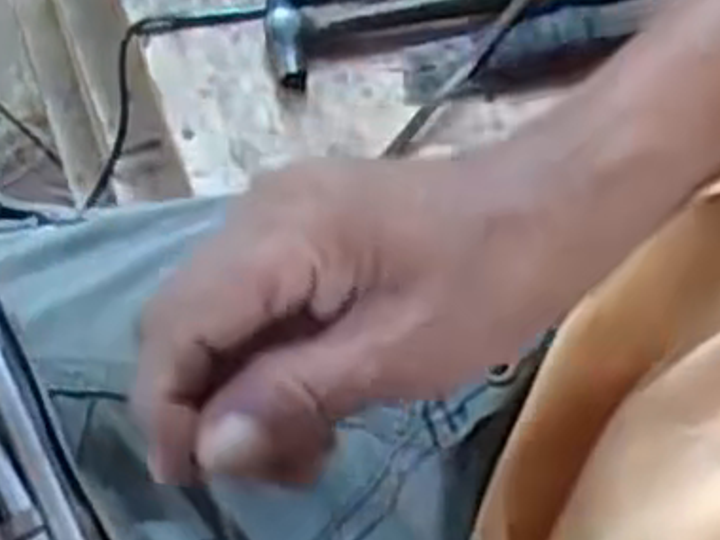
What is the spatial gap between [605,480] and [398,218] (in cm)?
9.9

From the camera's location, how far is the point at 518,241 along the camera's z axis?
0.317 meters

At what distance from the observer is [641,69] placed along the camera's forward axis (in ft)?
1.166

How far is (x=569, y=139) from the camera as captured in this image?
0.341m

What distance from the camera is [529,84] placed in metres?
0.686

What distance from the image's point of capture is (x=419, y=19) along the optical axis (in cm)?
69.2

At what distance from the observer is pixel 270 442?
30.9 centimetres

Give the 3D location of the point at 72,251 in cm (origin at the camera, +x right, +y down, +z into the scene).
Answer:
(-8.8, -0.6, 40.3)

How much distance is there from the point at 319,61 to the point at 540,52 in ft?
0.357

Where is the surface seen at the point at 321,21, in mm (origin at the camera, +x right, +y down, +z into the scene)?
(-20, -126, 686)

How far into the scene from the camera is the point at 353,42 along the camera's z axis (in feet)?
2.262

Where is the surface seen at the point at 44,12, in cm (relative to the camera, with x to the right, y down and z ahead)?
(-20.2, -16.6, 84.5)

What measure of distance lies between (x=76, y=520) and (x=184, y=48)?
416 millimetres

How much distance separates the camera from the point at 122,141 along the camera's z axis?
740 mm

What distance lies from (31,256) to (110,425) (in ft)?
0.190

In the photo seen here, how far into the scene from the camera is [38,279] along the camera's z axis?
0.394 m
